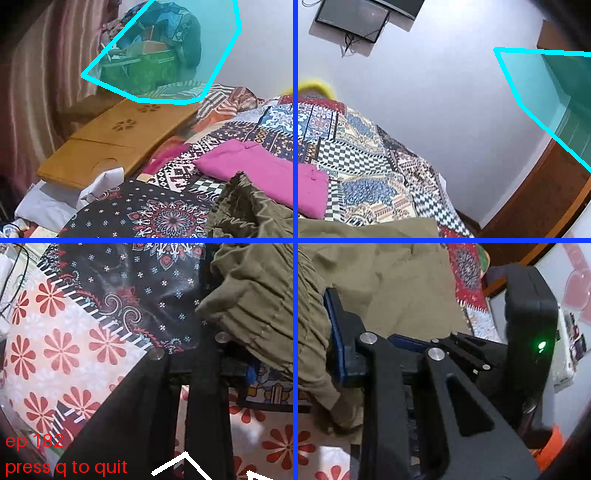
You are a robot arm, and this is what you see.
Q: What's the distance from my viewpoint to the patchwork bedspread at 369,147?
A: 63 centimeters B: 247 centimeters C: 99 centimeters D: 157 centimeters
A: A
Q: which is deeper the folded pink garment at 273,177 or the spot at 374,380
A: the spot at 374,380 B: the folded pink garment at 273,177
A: B
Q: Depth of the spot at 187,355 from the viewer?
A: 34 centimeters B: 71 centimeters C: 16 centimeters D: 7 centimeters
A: D
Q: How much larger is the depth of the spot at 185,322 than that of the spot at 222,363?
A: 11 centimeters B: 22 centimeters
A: A
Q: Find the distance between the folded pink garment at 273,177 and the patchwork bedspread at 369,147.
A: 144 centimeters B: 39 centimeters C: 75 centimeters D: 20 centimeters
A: B
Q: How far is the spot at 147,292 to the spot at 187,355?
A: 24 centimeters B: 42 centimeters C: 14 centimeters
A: C
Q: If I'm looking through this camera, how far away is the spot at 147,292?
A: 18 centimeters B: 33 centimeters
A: A
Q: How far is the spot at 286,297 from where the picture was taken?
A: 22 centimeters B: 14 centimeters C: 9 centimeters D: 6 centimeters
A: C
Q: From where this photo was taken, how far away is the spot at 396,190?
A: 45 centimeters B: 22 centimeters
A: A
